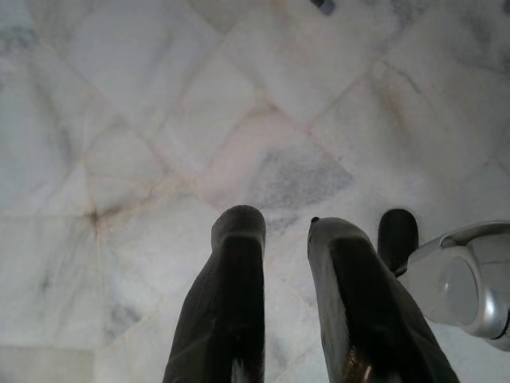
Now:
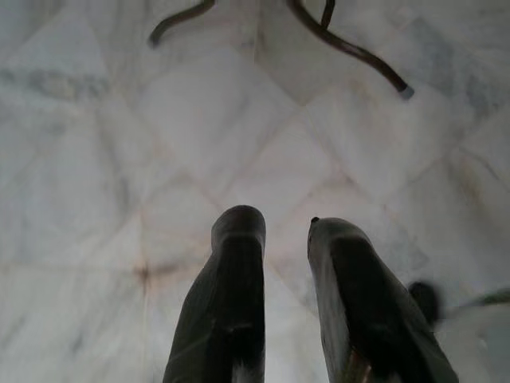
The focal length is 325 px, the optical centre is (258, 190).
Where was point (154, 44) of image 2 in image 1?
out of view
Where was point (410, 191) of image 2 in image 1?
[333, 112]
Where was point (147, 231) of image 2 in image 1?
[91, 177]
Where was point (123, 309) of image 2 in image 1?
[79, 250]
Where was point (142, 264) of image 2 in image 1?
[91, 208]
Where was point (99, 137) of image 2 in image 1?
[36, 90]
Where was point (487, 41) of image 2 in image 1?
out of view
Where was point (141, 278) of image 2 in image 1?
[92, 221]
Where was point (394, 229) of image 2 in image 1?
[318, 151]
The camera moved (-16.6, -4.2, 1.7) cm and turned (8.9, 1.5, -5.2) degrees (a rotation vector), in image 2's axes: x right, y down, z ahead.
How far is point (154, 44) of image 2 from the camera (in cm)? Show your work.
In image 1: out of view, so can't triangulate
Depth: about 86.1 cm
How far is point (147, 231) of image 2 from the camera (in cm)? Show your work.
In image 1: (91, 177)
Lens distortion: small
With the camera's turn undone = (91, 177) rotated by (-8.9, -1.5, 5.2) degrees = (79, 212)
Disparity in x = 79 - 147 = -68 px
Pixels from centre = 79 - 258 = -179 px
Depth = (focal length * move right - pixels from centre * move ahead) / disparity = (325 * (-16.6) - (-179) * 1.7) / (-68) = (-5395 - (-304.3)) / (-68) = -5090.7 / (-68) = 74.9 cm
